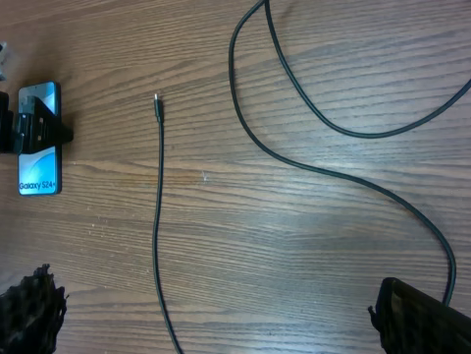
lateral offset of the phone from the gripper fingers?
10.1 in to the left
What is the depth value of the phone?
approximately 17.3 in
